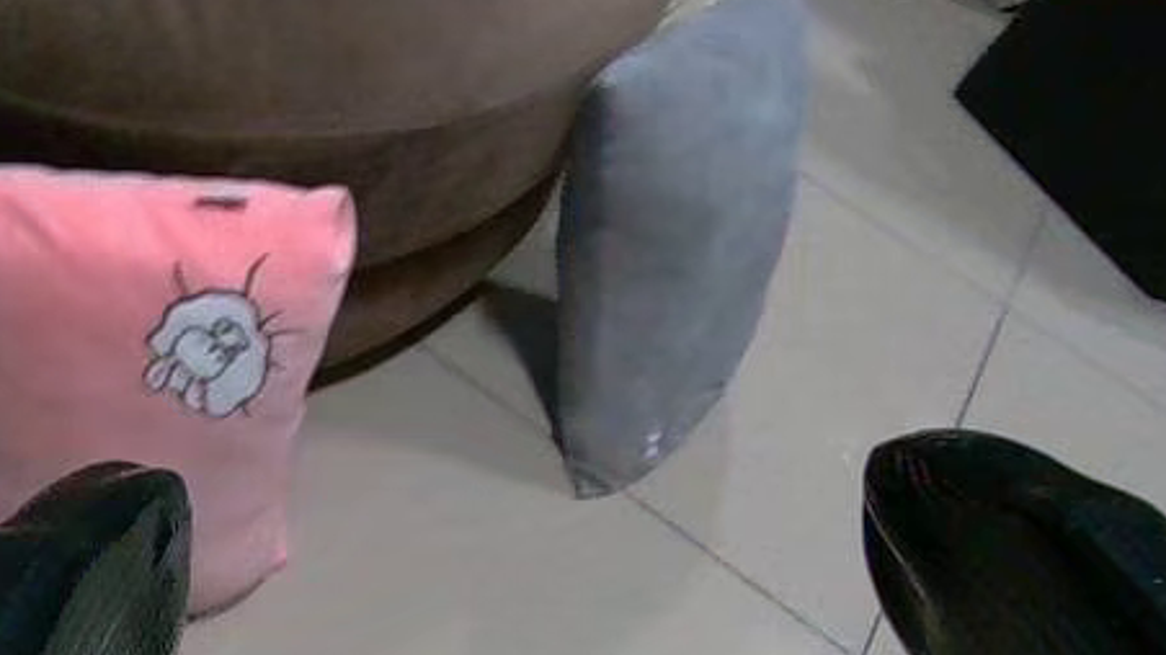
The horizontal direction the small cartoon motif must move in the image to reach the grey pillow at (671, 233) is right.
Vertical direction in the photo, the grey pillow at (671, 233) to the small cartoon motif: down.
